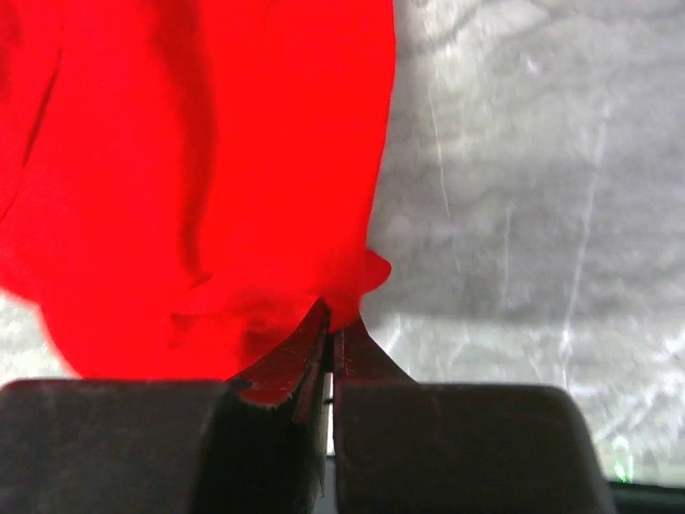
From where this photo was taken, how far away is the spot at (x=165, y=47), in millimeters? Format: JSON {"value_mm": 114}
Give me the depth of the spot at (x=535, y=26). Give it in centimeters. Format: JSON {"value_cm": 10.1}
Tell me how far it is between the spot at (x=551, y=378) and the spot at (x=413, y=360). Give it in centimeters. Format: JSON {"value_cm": 5.4}
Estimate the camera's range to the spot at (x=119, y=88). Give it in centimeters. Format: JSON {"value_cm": 12.1}
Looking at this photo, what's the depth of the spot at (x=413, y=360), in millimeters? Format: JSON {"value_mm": 168}
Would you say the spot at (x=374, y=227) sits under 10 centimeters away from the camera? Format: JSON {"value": false}
